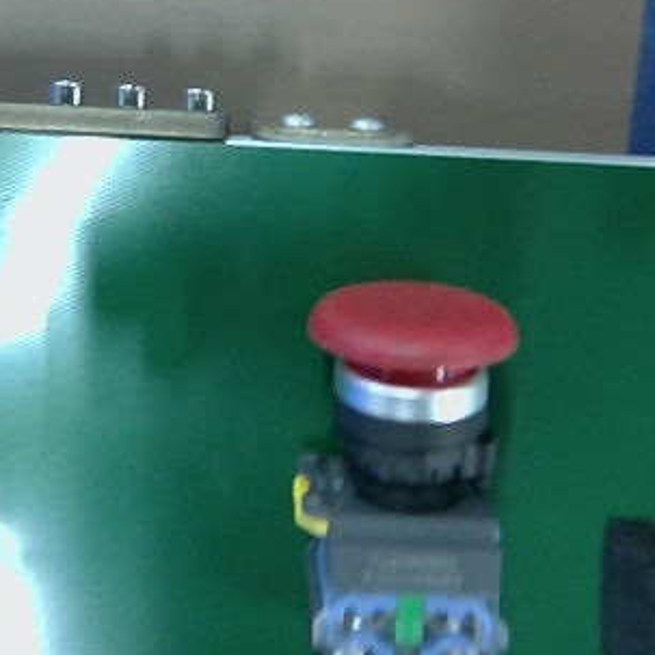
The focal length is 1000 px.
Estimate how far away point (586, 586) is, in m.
0.22
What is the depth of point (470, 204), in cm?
20.9
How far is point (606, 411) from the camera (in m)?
0.21
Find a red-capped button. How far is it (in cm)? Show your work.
Location: (403, 331)
Endpoints: (310, 333), (517, 333)
Span in pixels = 517 - 310 = 207 px
Physical span ≈ 4.3 cm
Distance from the camera = focal length × physical span / span in pixels = 1000 × 4.3 / 207 = 20.8 cm
